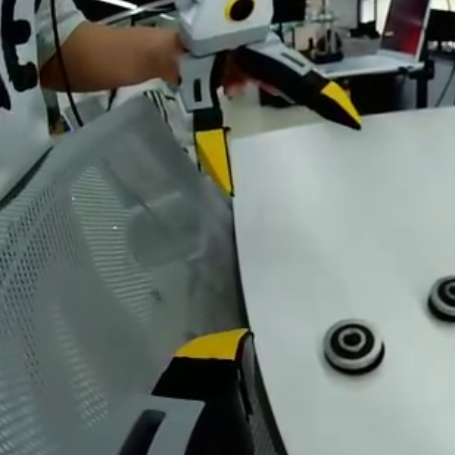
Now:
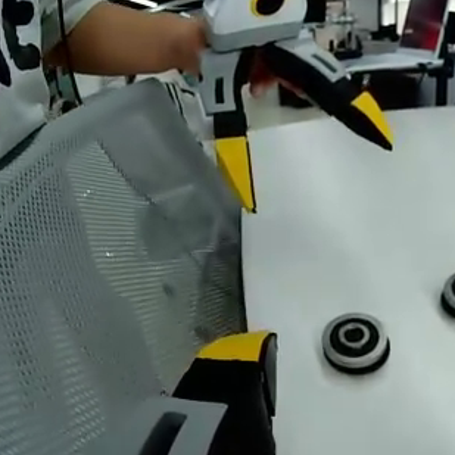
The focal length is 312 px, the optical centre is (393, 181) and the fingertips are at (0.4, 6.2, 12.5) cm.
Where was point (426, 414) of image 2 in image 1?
[420, 409]
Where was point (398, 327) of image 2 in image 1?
[390, 330]
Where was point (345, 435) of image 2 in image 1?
[349, 430]
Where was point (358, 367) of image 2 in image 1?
[356, 368]
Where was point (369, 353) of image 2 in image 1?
[365, 355]
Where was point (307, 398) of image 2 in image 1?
[310, 398]
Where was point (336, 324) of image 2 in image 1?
[335, 330]
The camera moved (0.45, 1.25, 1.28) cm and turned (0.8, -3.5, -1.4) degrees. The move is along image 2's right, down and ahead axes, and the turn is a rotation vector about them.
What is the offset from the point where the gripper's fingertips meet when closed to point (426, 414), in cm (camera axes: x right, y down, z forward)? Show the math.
Same point in image 1: (420, 409)
Lens distortion: too large to triangulate
Depth ≈ 14.6 cm
Right of the camera ≈ 1.9 cm
Down from the camera ≈ 13.8 cm
From the fingertips = (right, down, depth) − fingertips = (1.9, 13.8, 14.6) − (0.4, 6.2, 12.5) = (1.5, 7.6, 2.1) cm
Is that point where the fingertips would close? no
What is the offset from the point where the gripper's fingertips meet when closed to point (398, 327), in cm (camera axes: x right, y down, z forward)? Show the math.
Same point in image 1: (390, 330)
Lens distortion: too large to triangulate
Depth ≈ 20.6 cm
Right of the camera ≈ 0.3 cm
Down from the camera ≈ 10.5 cm
From the fingertips = (right, down, depth) − fingertips = (0.3, 10.5, 20.6) − (0.4, 6.2, 12.5) = (-0.1, 4.3, 8.1) cm
Is that point where the fingertips would close? no
